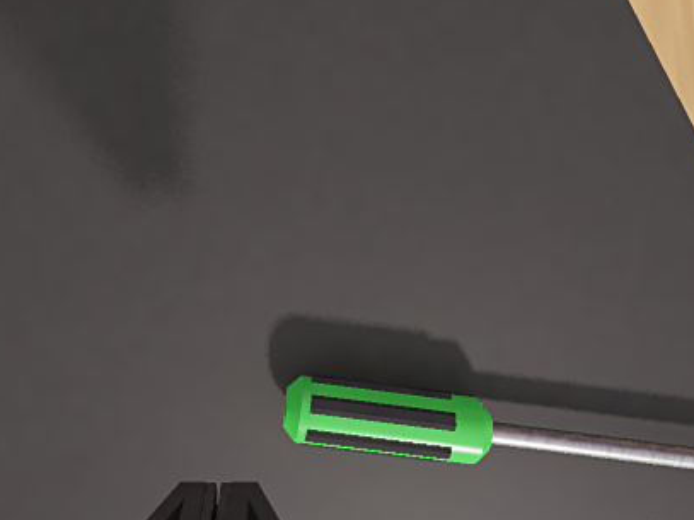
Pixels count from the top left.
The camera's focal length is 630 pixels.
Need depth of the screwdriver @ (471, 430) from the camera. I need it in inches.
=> Approx. 5.8 inches.
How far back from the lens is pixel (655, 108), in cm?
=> Approx. 14.9 centimetres.
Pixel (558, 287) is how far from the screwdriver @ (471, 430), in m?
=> Approx. 0.041 metres.
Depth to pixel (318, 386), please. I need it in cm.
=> Approx. 14.7 centimetres.
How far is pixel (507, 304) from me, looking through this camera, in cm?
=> Approx. 15.8 centimetres.
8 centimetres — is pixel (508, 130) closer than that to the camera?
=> No.
